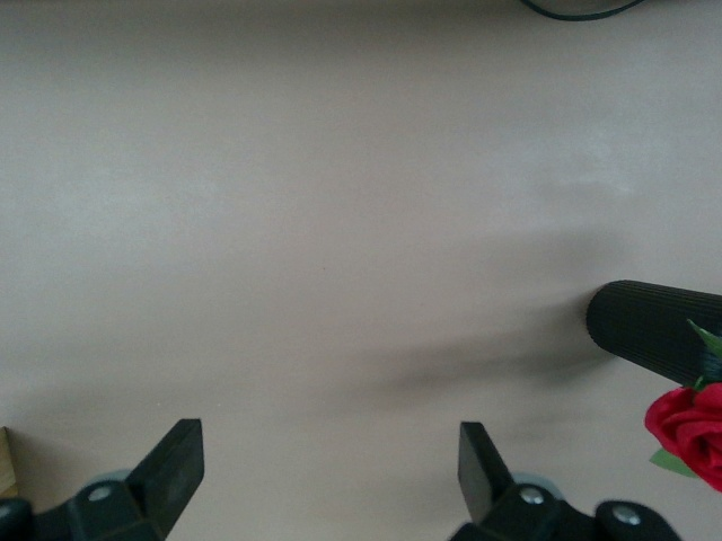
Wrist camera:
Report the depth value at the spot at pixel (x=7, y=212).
Depth: 526 millimeters.

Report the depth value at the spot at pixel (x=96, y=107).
Depth: 519 millimeters.

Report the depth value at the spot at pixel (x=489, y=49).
Depth: 530 millimeters.

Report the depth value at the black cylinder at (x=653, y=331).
Depth: 432 millimeters.

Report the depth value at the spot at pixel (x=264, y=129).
Depth: 529 millimeters.

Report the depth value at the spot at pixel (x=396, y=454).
Depth: 572 millimeters.

